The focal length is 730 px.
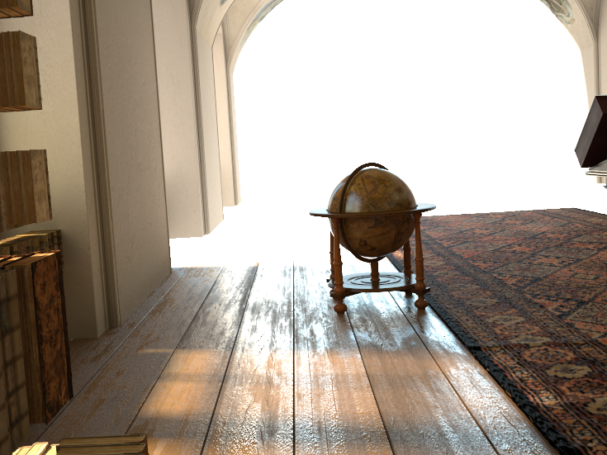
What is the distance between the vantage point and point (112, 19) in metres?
7.59

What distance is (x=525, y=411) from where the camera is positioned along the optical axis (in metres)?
4.34

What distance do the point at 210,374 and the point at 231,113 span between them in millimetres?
17737

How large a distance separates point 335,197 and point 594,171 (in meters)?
2.87

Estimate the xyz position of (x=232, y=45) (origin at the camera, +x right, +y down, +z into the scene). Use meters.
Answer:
(-2.16, -5.55, 22.10)

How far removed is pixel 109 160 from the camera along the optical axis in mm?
7131

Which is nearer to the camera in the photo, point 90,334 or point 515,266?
point 90,334

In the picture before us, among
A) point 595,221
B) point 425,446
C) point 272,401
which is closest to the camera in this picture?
point 425,446

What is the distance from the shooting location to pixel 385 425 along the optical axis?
4294mm

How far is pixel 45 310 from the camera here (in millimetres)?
2611

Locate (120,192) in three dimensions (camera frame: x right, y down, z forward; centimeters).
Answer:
(-190, -36, 750)

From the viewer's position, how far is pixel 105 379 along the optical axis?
541cm

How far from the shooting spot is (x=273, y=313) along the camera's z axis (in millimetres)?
7350

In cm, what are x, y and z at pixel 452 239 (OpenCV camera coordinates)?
(237, 20, 1187)

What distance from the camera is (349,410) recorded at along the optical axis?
456 centimetres

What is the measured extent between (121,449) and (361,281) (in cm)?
504

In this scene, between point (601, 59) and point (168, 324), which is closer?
point (168, 324)

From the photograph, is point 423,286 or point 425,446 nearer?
point 425,446

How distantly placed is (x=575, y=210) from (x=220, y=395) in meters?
12.1

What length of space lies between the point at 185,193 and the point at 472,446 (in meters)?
11.1

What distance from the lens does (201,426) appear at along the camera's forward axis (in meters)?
4.39

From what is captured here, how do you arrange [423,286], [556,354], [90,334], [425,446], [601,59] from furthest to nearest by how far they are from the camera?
[601,59], [423,286], [90,334], [556,354], [425,446]

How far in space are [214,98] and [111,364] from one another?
1245 centimetres
